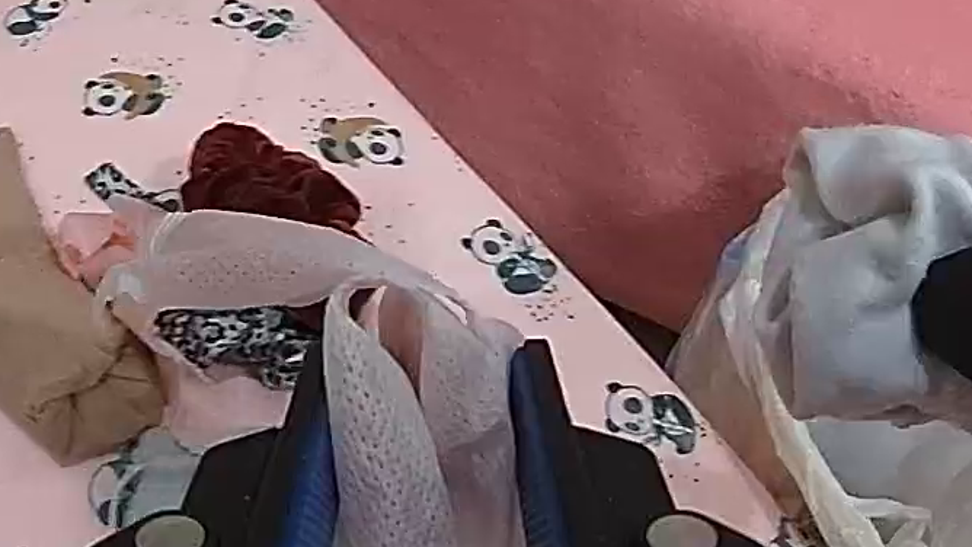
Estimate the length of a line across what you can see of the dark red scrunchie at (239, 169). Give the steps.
Real span: about 5.3 cm
Edge pixels: (192, 163), (344, 185)
Apparent span = sqrt((344 - 192)^2 + (185 - 163)^2) = 154 px
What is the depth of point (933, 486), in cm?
44.2
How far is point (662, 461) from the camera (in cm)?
28.1
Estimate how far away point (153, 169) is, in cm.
33.2
